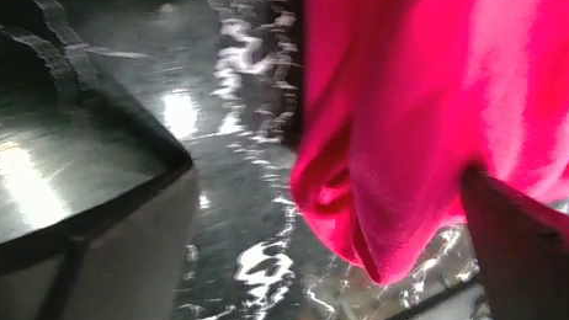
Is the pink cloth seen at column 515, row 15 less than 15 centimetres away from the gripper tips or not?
yes
